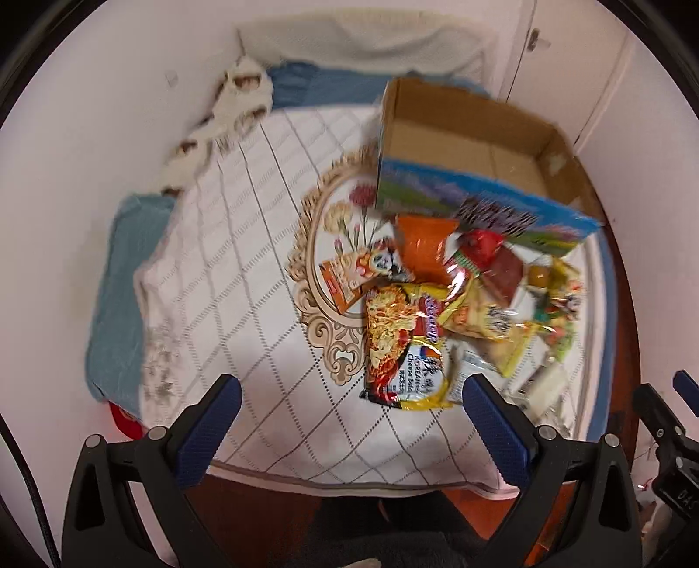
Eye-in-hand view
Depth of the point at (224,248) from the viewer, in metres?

Roughly 0.402 metres.

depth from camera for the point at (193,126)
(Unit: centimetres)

Roughly 96.2 centimetres.

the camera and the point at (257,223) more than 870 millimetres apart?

No.

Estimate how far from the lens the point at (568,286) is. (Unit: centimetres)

Roughly 31.5 centimetres.

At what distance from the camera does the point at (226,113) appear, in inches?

Roughly 38.3 inches.

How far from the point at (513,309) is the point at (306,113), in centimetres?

Roughly 54.0 centimetres.

